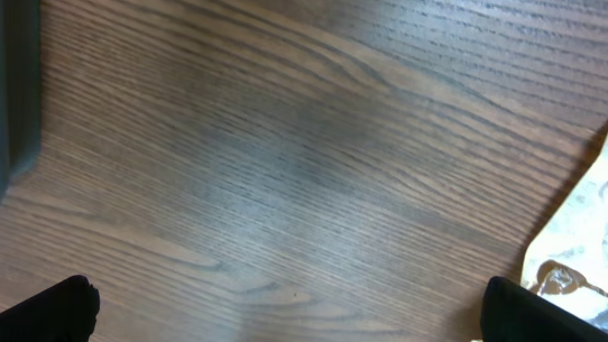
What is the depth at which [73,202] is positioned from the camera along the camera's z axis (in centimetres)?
23.5

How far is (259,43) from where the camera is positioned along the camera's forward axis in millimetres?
184

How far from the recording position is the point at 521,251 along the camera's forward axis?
0.709ft

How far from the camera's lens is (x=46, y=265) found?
261 mm

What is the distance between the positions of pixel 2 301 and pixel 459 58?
374 millimetres

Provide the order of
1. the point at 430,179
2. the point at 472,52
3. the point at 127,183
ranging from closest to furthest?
the point at 472,52 → the point at 430,179 → the point at 127,183

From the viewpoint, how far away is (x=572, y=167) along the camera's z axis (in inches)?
7.64

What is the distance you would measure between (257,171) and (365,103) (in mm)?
72

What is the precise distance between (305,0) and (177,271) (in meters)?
0.192

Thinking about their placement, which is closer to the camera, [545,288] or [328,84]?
[328,84]

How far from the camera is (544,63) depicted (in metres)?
0.176

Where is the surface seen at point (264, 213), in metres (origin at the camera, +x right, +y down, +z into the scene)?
(-0.025, 0.026, 0.224)

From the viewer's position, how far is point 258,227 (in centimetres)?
22.8

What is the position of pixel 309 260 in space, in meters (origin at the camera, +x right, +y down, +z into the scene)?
(0.003, 0.057, 0.235)

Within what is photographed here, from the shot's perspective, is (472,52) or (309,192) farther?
(309,192)

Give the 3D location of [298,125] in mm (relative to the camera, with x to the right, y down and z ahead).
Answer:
(-3, -25, 200)

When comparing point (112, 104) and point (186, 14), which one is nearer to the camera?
point (186, 14)

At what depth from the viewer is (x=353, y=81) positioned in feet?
0.616

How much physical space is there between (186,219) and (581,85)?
0.226 metres

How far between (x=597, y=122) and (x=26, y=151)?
310mm

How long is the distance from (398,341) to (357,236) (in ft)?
0.293

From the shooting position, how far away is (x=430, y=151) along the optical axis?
0.198 metres

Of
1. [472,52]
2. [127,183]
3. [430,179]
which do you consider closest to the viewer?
[472,52]
